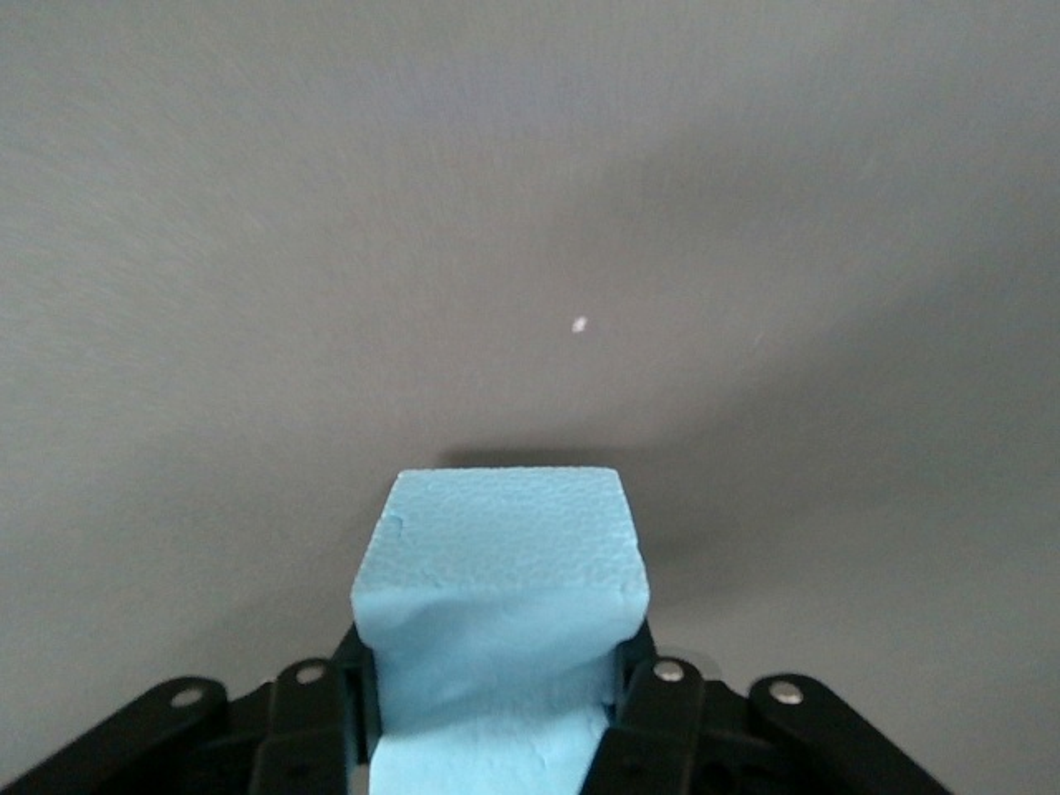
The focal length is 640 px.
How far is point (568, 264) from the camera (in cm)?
17.6
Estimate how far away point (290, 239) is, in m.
0.169
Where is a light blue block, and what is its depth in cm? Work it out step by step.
Pixel: (502, 583)
Edges: (360, 631), (635, 631)
Size in the image = 635 - 360 = 275 px
Actual size ≈ 5.5 cm
Depth = focal length × actual size / size in the image = 640 × 5.5 / 275 = 12.8 cm
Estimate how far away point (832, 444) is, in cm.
19.7
